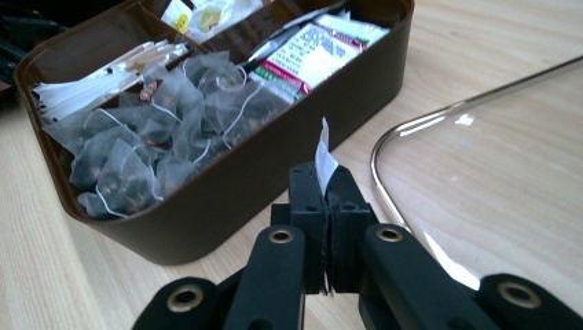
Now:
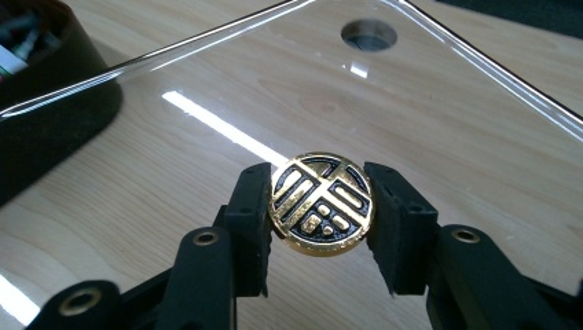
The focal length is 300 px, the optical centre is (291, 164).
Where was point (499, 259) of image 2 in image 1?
on the gripper
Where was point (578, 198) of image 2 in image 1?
out of view
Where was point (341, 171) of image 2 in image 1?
moved
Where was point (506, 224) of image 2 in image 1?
out of view
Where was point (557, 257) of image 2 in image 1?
out of view
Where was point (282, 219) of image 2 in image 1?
moved
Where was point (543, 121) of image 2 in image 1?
out of view
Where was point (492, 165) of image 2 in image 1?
out of view
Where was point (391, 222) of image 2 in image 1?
on the gripper
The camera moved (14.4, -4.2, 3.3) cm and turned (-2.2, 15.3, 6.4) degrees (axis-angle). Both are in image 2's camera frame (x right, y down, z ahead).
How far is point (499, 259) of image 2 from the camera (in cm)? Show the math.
Match in image 1: it moves with the camera, so can't triangulate
Estimated depth ≈ 6.0 cm
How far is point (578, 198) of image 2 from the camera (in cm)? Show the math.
Match in image 1: out of view, so can't triangulate
Estimated depth ≈ 17.6 cm
